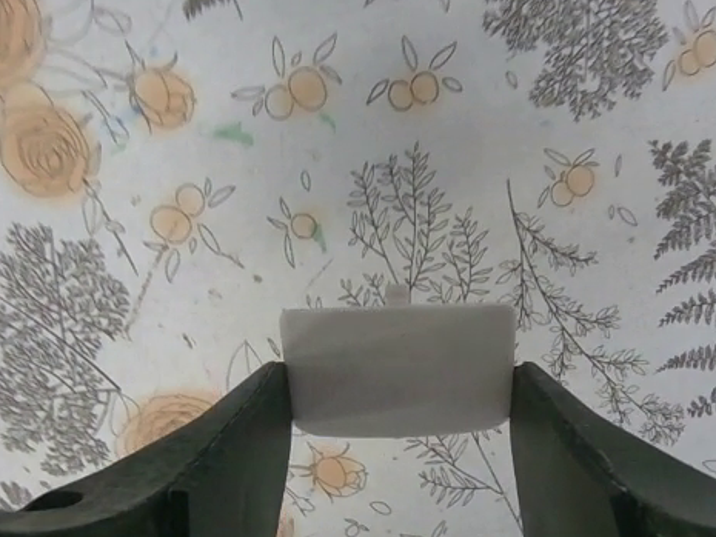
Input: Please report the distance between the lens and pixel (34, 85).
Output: about 8.1 in
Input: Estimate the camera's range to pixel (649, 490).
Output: about 2.9 in
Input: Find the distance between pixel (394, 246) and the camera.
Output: about 8.8 in
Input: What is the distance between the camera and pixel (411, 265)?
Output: about 8.9 in
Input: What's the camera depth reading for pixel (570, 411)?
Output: about 4.2 in
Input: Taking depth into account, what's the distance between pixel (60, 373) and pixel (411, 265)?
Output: about 4.8 in
